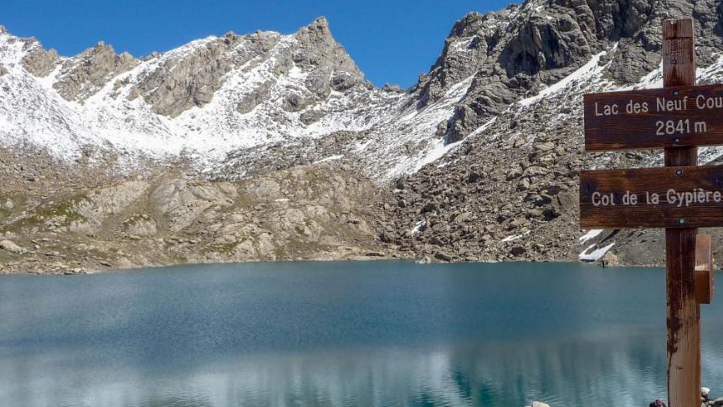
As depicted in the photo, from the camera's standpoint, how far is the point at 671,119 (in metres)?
8.21

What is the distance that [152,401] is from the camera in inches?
1533

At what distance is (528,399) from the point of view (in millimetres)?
35408

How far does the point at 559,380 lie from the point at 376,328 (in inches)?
982

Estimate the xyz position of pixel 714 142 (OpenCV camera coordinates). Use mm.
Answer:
(4624, -791, 8307)

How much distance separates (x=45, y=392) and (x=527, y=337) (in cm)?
3452

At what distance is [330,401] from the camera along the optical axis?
37404 millimetres

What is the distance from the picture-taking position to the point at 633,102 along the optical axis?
27.4ft

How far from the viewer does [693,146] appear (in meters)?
8.19

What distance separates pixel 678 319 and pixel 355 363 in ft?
132

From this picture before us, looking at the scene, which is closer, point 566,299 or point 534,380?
point 534,380

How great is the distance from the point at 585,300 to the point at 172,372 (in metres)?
48.2

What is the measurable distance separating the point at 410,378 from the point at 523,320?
24.8 meters

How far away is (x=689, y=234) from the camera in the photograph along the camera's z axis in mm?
8068

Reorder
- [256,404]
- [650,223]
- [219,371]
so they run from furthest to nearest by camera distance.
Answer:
[219,371] → [256,404] → [650,223]

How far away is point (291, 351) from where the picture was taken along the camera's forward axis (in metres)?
52.3

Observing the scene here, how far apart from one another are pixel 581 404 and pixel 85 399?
1098 inches

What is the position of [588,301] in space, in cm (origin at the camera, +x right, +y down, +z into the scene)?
(2585, 1120, 7384)

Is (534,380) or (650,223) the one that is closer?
(650,223)

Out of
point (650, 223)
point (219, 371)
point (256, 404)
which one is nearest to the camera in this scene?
point (650, 223)

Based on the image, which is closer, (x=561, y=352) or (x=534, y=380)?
(x=534, y=380)

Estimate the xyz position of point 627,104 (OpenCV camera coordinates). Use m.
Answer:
(3.47, -1.29, 8.35)

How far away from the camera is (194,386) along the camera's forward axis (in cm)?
4204
